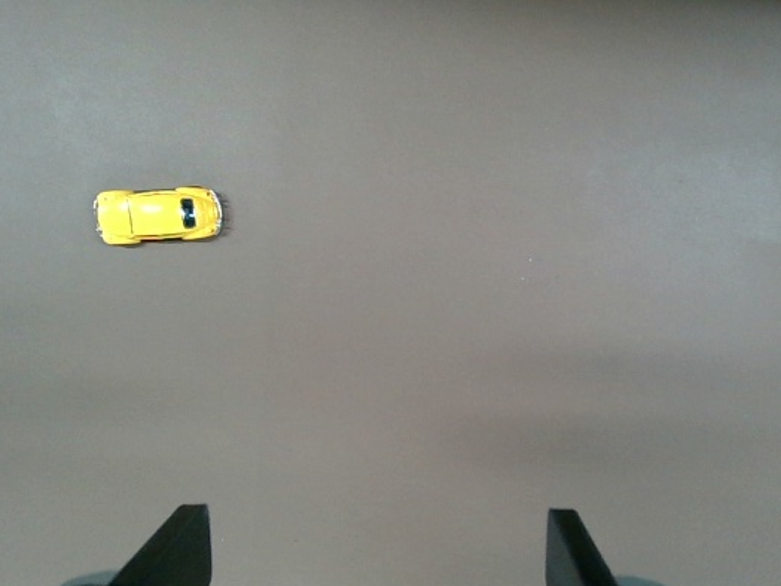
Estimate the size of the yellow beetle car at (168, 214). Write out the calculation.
Actual span ≈ 10.6 cm
Opposite edges: (97, 219), (222, 212)
Span in the image = √((222 - 97)² + (219 - 212)²) = 125 px
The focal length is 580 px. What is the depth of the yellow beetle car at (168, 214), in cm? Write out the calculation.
Distance from the camera = focal length · actual span / span in the image = 580 · 10.6 / 125 = 49.2 cm
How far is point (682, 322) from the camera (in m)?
0.569
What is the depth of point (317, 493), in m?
0.574
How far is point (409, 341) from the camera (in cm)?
55.7
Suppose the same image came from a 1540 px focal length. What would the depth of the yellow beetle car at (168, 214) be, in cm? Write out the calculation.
Distance from the camera = focal length · actual span / span in the image = 1540 · 10.6 / 125 = 130.6 cm
